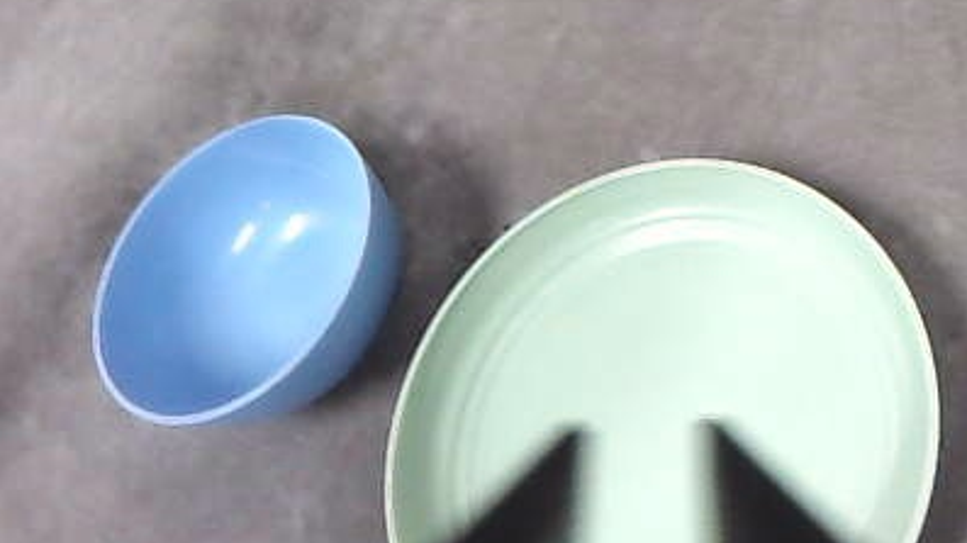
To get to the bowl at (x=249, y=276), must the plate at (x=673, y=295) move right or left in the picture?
left
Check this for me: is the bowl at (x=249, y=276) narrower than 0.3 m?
yes
